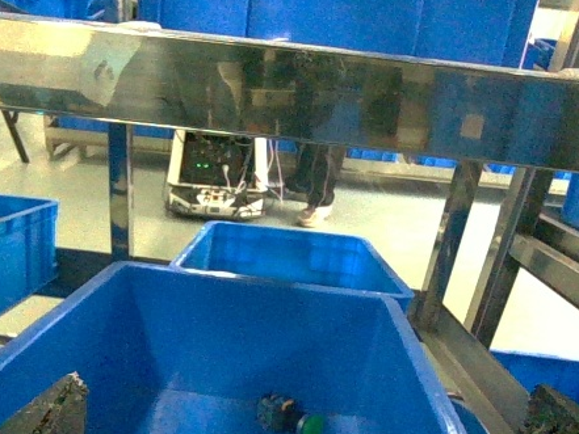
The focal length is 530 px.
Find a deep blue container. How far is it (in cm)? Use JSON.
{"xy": [334, 260], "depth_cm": 110.1}
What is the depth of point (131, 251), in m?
1.087
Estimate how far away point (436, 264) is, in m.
1.044
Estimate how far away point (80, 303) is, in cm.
52.4
